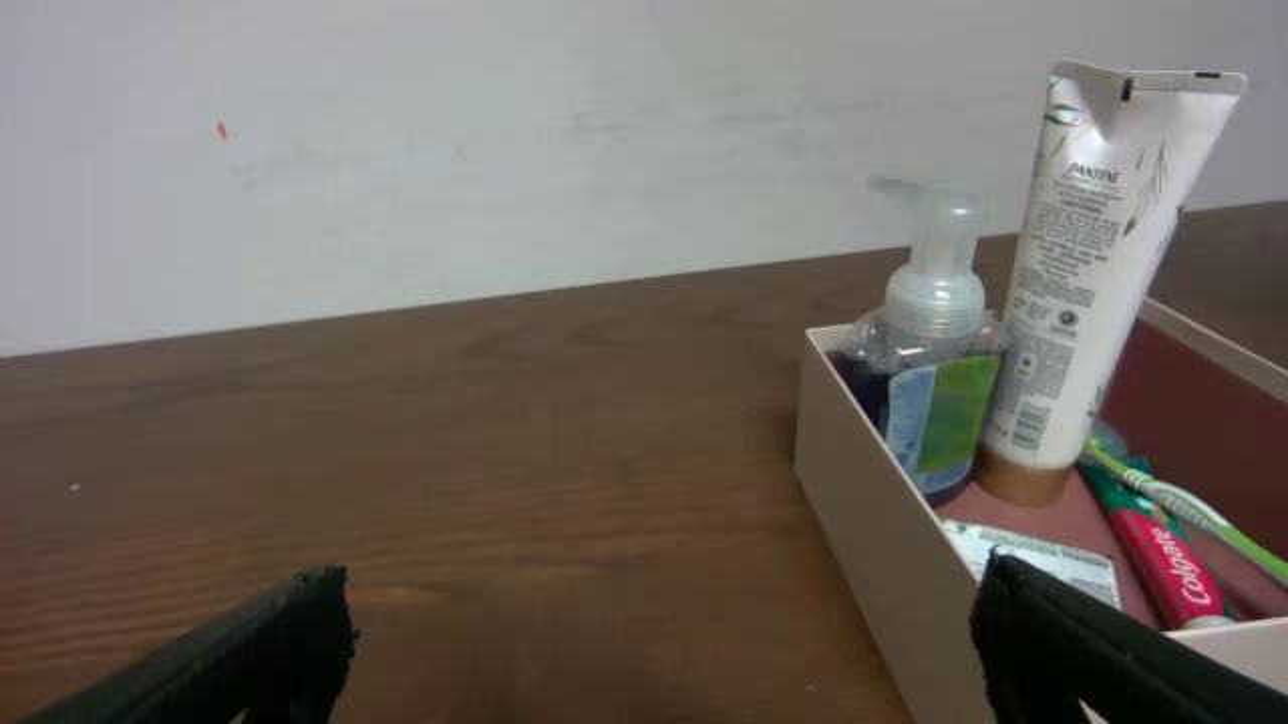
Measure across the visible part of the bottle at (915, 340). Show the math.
Real size ≈ 6.6 cm
Edge pixels: (855, 323), (996, 364)
Size in the image = √((996 - 855)² + (364 - 323)²) = 147 px
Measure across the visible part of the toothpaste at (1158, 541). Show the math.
Real size ≈ 2.8 cm
Edge pixels: (1131, 557), (1182, 528)
Size in the image = √((1182 - 1131)² + (557 - 528)²) = 59 px
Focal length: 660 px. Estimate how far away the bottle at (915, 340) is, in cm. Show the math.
Distance from the camera = focal length × real size / size in the image = 660 × 6.6 / 147 = 29.6 cm
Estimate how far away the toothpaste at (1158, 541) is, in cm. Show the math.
Distance from the camera = focal length × real size / size in the image = 660 × 2.8 / 59 = 31.3 cm
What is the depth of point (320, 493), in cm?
38.4
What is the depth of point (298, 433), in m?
0.44
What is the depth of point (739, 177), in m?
0.61
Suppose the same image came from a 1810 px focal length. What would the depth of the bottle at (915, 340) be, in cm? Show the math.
Distance from the camera = focal length × real size / size in the image = 1810 × 6.6 / 147 = 81.3 cm
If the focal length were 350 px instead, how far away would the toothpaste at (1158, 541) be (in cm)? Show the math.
Distance from the camera = focal length × real size / size in the image = 350 × 2.8 / 59 = 16.6 cm
